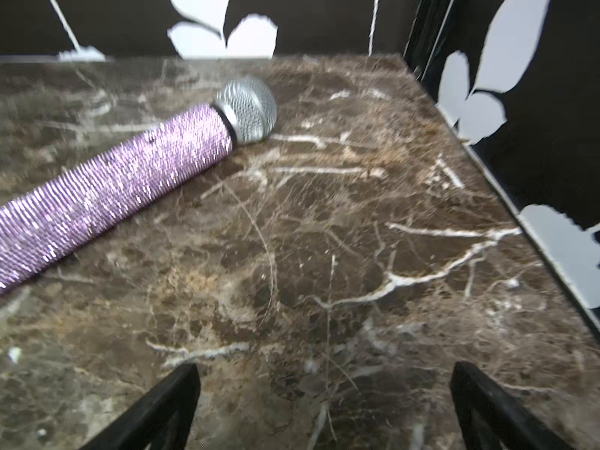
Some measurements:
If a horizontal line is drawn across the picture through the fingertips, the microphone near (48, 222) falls above it.
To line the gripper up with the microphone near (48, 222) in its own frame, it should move 166mm left and 24mm up.
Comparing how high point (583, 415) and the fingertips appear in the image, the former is lower.
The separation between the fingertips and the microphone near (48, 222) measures 184mm.
